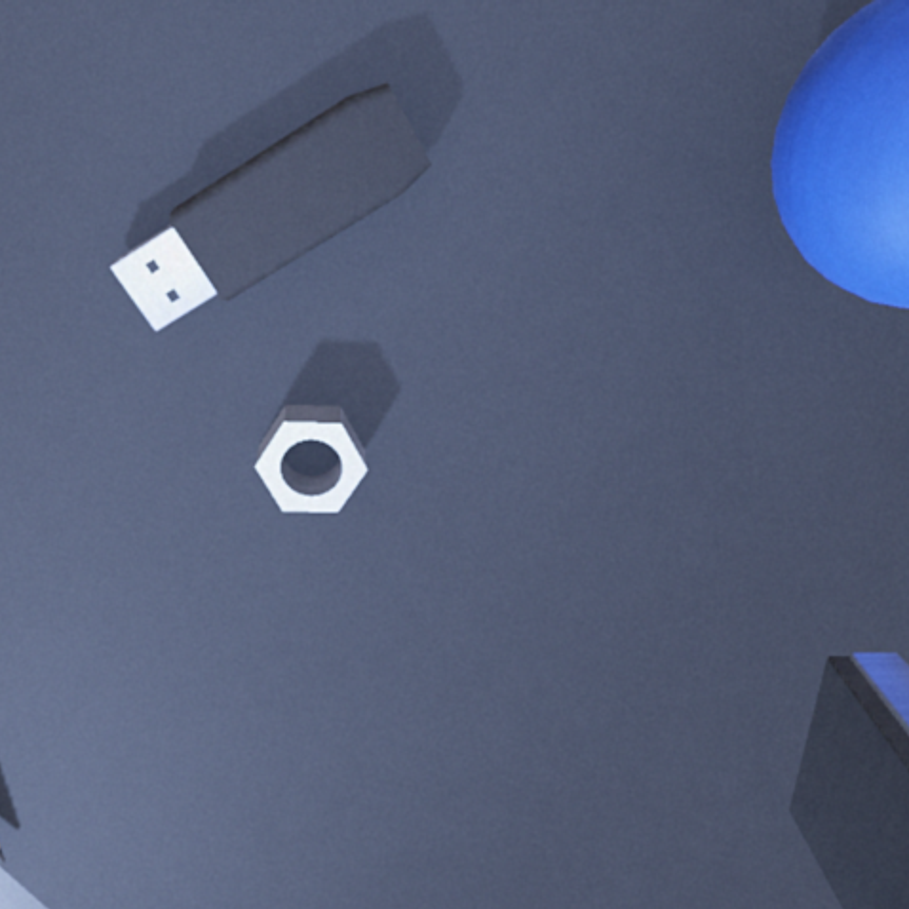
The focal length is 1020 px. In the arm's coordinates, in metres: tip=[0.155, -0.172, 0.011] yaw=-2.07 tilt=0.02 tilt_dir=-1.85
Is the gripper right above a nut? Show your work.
Nut: pixel (297, 483)
Where the gripper would land: (346, 481)
Error right in the picture ≈ -0.008 m
Error up in the picture ≈ -0.002 m
Picture right, in the arm's axes = (cos(yaw), sin(yaw)) = (cos(-2.07), sin(-2.07)) = (-0.479, -0.878)
Picture up, in the arm's axes = (-sin(yaw), cos(yaw)) = (0.878, -0.479)
Move = error right × picture right + error up × picture up = -0.008 × (-0.479, -0.878) + (-0.002) × (0.878, -0.479) = (0.002, 0.008) m
Target = tip + move = (0.155, -0.172) + (0.002, 0.008) = (0.157, -0.164) m
Length of the move = √(0.002² + 0.008²) = 0.008 m
Lined up (within 0.02 m)? 0.008 < 0.02, so yes
